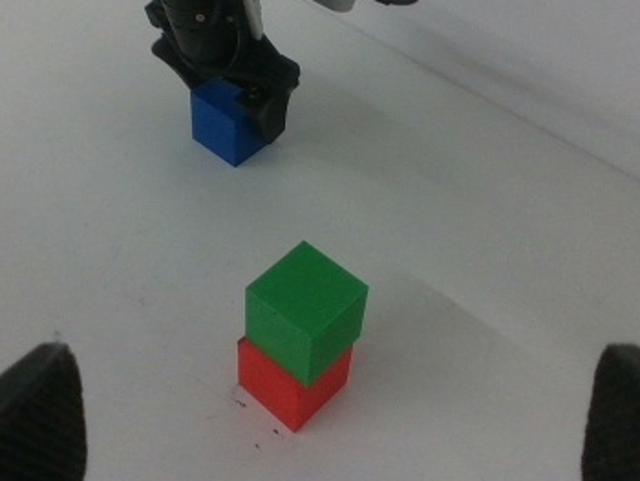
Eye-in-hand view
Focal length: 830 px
Operator: Sideways, where's the red cube seen at (293, 399) compared to the fingertips in centimetres?
Robot: From here, 0.7 cm left.
Operator: Is the gripper going to be short of the red cube seen at (293, 399) even after moving 76 cm in the direction it points? (Y/N)
Robot: N
Operator: Estimate the distance from the fingertips to the green cube seen at (304, 297). Report lengths in centimetres.
Robot: Around 33.9 cm to the green cube seen at (304, 297).
